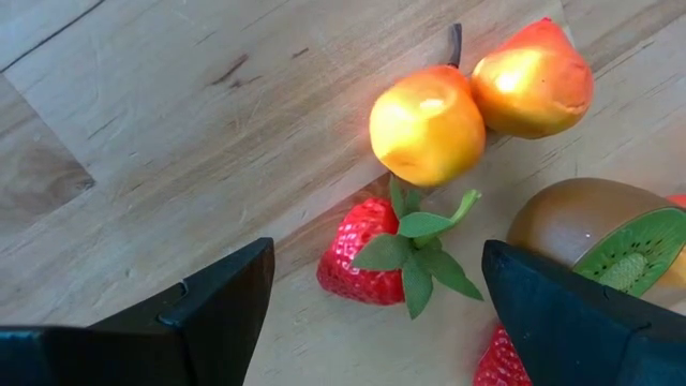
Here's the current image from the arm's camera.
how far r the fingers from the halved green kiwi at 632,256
approx. 0.073 m

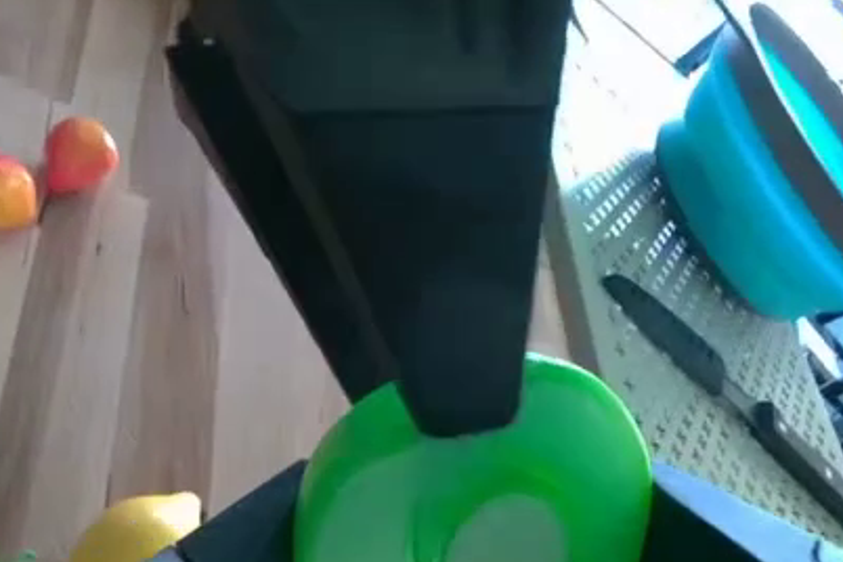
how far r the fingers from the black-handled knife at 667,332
approx. 0.219 m

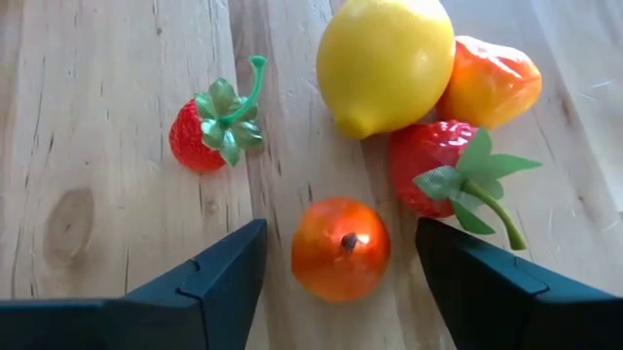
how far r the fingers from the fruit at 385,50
approx. 0.058 m

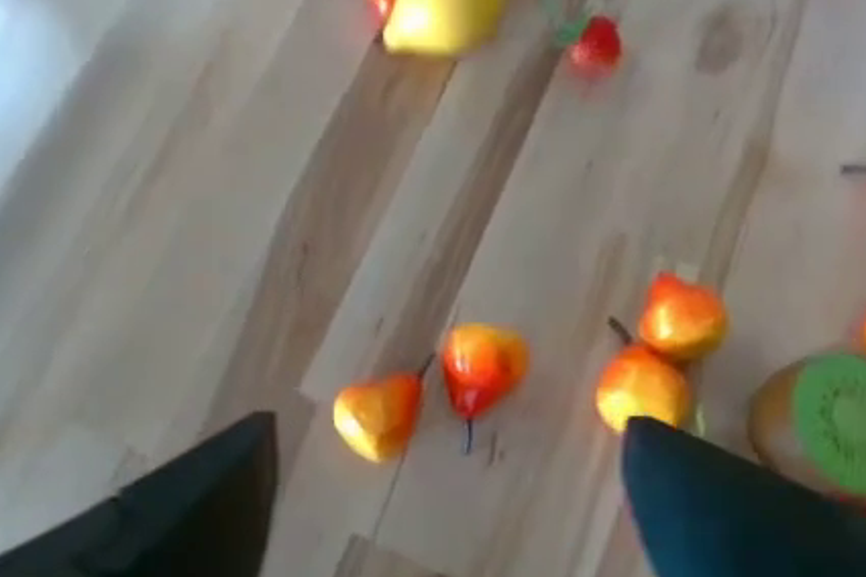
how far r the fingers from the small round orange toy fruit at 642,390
approx. 0.143 m

